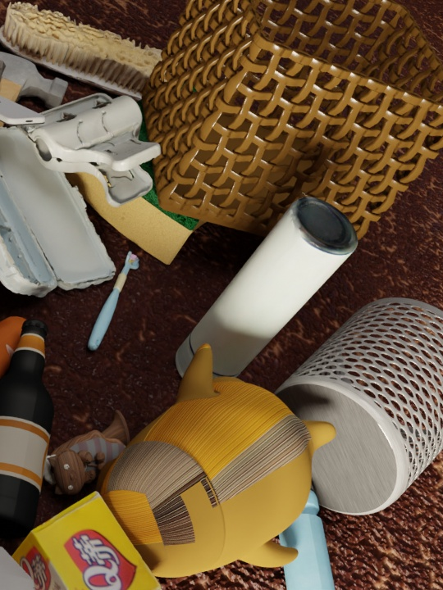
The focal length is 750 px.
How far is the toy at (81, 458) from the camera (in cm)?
64.0
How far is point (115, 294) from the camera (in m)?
0.785
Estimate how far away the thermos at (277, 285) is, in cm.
70.9
